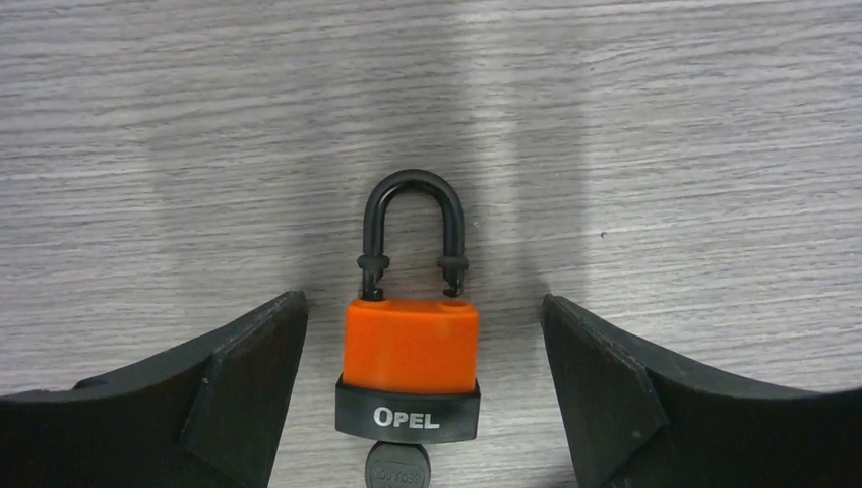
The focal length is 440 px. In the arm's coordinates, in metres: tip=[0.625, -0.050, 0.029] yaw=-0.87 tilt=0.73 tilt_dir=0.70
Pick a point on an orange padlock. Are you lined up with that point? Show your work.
Orange padlock: at (412, 346)
Going straight down, the gripper lands at: (421, 299)
Error right in the image: about -0.003 m
Error up in the image: about -0.009 m
Image right, in the arm's axes = (cos(yaw), sin(yaw)) = (cos(-0.87), sin(-0.87)) = (0.645, -0.764)
Image up, in the arm's axes = (-sin(yaw), cos(yaw)) = (0.764, 0.645)
Move = error right * image right + error up * image up = -0.003 * (0.645, -0.764) + (-0.009) * (0.764, 0.645) = (-0.009, -0.004) m
New position = tip + move = (0.625, -0.050) + (-0.009, -0.004) = (0.616, -0.054) m
Length of the move = sqrt((-0.009)^2 + (-0.004)^2) = 0.010 m
Lined up (within 0.02 m)? 0.010 < 0.02, so yes
